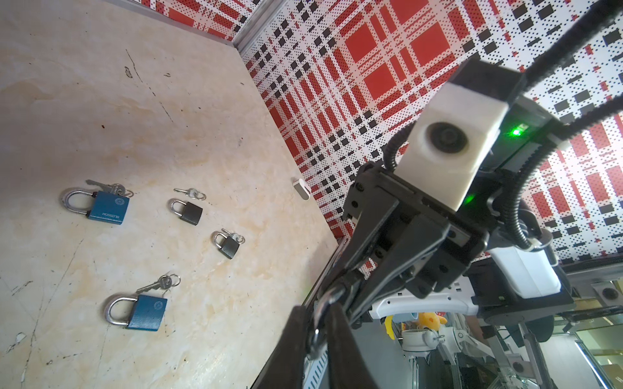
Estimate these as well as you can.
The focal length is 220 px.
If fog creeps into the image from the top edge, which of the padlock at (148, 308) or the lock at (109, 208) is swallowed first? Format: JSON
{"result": "the lock"}

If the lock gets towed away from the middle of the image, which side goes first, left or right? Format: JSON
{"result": "left"}

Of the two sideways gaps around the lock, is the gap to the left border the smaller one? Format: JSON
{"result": "yes"}

